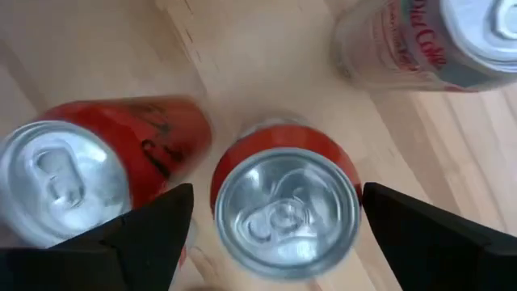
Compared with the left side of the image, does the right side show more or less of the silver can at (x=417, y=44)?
More.
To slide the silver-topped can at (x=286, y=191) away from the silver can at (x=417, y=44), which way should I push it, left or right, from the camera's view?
Left.
